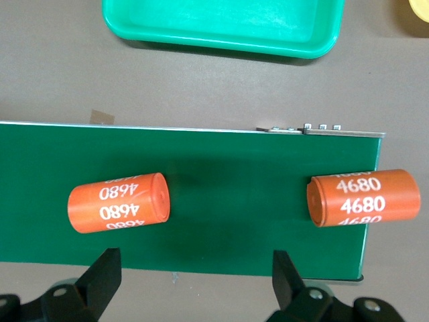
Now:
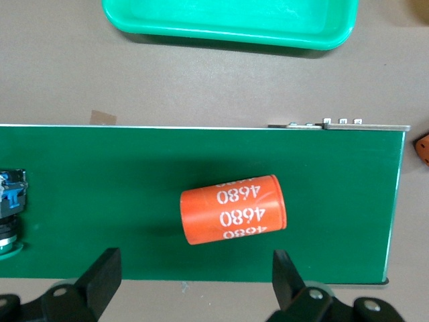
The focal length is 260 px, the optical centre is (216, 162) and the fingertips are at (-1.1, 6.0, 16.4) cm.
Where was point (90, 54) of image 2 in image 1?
[91, 58]
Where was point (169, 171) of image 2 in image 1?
[161, 169]
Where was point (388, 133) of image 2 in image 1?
[364, 140]
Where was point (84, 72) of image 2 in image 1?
[85, 74]
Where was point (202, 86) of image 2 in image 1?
[195, 89]
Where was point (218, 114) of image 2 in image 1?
[209, 116]
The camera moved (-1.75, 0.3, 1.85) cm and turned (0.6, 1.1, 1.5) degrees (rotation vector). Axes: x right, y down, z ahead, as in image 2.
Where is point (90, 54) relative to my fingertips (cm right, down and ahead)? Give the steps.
Match in image 1: (91, 58)
Lens distortion: small, but the parallax is too slight for a reliable depth
Depth: about 28.5 cm
Right of the camera = (x - centre x) * depth / focal length = (90 - 216) * 28.5 / 260 = -13.8 cm
Down from the camera = (y - centre y) * depth / focal length = (54 - 162) * 28.5 / 260 = -11.8 cm
Offset = (right, down, depth) - fingertips = (-13.8, -11.8, 28.5) - (-1.1, 6.0, 16.4) = (-12.7, -17.8, 12.1) cm
Between the fingers? no
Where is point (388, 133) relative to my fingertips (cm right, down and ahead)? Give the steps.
Match in image 1: (364, 140)
Lens distortion: small
Corrected for the turn = (364, 140) rotated by (-0.6, -1.1, -1.5) degrees = (357, 139)
Parallax in x = 357 - 388 = -31 px
Pixels from centre = 357 - 216 = 141 px
Depth = (focal length * move right - pixels from centre * move ahead) / parallax = (260 * (-1.75) - 141 * 1.85) / (-31) = (-455 - 260.85) / (-31) = -715.85 / (-31) = 23.1 cm
Right of the camera: about 15.5 cm
Down from the camera: about -2.5 cm
Offset = (right, down, depth) - fingertips = (15.5, -2.5, 23.1) - (-1.1, 6.0, 16.4) = (16.6, -8.5, 6.7) cm
Between the fingers? no
